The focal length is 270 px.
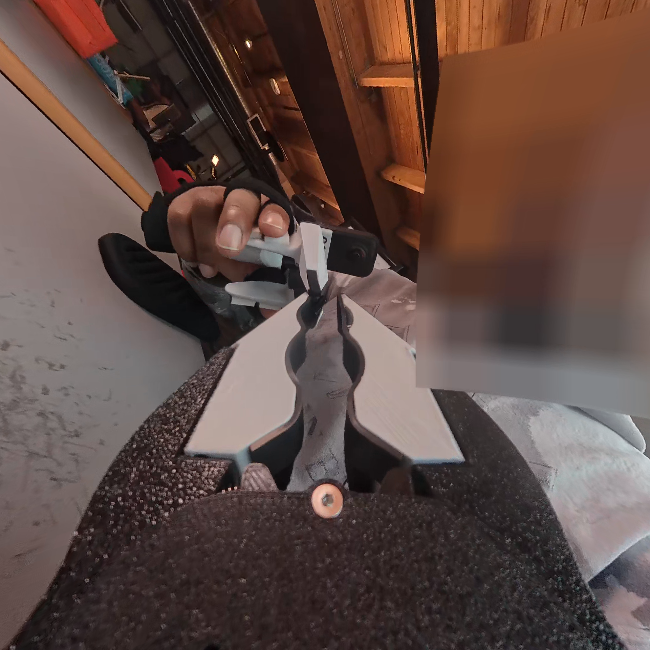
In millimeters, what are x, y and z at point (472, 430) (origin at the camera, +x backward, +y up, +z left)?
(-69, -27, -37)

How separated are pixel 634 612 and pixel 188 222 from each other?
1.279 feet

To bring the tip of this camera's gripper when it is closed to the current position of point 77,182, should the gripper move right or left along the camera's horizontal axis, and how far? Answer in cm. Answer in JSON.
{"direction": "left", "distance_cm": 33.6}

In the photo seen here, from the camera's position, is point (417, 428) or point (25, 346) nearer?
point (417, 428)

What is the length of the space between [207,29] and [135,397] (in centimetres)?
740.1

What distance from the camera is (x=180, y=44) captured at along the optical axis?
14.934 feet

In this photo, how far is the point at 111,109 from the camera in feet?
3.070

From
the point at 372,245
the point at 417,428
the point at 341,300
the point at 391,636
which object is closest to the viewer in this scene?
the point at 391,636

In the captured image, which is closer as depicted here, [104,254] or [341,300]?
[341,300]

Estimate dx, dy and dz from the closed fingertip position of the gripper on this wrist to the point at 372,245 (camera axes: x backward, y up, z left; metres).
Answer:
(-0.123, 0.066, -0.048)

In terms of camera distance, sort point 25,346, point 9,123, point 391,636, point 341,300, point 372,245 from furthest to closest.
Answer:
1. point 9,123
2. point 372,245
3. point 25,346
4. point 341,300
5. point 391,636

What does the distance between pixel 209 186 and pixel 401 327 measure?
0.233 m

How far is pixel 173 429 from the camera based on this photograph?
0.069m

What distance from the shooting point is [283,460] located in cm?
7.4

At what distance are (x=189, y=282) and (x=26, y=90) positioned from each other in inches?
15.02

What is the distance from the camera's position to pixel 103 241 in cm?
30.5

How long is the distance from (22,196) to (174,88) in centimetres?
658.2

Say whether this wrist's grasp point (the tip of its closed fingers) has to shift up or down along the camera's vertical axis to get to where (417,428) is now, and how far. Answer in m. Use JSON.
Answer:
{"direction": "down", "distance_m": 0.041}

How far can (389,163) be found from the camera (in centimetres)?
439.5

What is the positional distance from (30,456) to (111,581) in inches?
5.21

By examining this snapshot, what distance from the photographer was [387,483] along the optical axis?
58 millimetres

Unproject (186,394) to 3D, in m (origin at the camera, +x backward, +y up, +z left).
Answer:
(-0.078, -0.020, 0.039)

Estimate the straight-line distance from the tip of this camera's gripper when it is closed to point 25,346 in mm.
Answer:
174

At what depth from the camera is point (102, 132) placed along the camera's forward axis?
1.869 ft

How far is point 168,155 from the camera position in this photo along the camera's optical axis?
3046 millimetres

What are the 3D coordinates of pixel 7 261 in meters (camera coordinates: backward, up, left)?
(-0.185, 0.043, 0.215)

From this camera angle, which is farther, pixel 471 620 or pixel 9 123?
pixel 9 123
